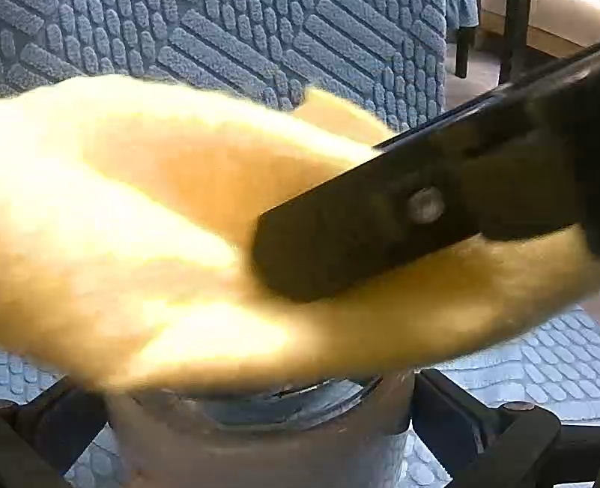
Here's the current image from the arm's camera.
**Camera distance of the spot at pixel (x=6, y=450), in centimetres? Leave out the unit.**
8

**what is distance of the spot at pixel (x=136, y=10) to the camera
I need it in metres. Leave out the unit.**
0.25

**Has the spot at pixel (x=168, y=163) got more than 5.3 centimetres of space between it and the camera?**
Yes

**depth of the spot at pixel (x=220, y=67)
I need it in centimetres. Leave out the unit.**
28

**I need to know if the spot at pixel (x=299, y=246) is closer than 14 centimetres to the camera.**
Yes

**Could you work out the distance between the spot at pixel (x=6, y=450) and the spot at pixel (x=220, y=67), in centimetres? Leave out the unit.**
24

